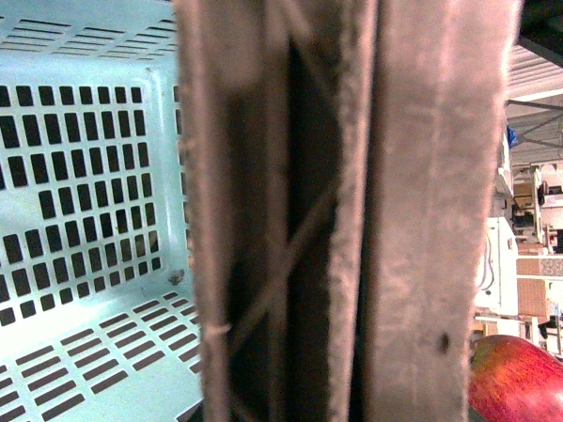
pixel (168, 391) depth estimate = 0.075 m
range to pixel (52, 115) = 0.079 m
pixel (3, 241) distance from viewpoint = 0.077 m
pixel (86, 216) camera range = 0.088 m
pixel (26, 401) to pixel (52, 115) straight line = 0.058 m
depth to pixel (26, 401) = 0.071 m
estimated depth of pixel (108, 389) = 0.074 m
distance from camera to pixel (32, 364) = 0.079 m
